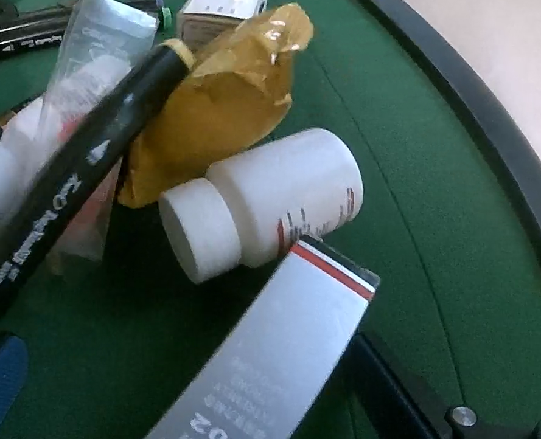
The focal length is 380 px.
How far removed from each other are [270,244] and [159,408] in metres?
0.06

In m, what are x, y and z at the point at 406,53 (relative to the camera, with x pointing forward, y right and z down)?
(0.249, 0.107, -0.121)

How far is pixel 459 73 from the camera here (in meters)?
0.24

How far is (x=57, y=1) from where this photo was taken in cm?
22.1

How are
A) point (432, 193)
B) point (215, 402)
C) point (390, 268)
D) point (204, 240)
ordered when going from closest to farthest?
point (215, 402) < point (204, 240) < point (390, 268) < point (432, 193)

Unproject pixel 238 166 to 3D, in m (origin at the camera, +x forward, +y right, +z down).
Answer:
(0.106, -0.009, -0.015)

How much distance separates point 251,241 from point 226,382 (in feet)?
0.13

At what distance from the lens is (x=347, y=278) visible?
10.0 cm

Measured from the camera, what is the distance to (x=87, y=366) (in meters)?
0.10

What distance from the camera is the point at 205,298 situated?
12.3cm

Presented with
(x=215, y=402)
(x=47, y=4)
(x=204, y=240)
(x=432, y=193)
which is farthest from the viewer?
(x=47, y=4)

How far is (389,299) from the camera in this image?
13.8 cm

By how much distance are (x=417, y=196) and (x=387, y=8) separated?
20.7 cm

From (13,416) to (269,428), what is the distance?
0.272 feet

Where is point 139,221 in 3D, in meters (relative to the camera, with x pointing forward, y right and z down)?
(0.132, -0.048, 0.001)

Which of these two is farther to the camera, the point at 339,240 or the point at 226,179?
the point at 339,240

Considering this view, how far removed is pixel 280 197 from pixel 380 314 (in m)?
0.06

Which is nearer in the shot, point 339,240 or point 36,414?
point 36,414

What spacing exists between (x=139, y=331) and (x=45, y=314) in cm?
3.4

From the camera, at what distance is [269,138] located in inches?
6.58

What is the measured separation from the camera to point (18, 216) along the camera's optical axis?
8.0 centimetres

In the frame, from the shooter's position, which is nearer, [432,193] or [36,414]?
[36,414]

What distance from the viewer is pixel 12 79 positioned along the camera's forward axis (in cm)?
16.6
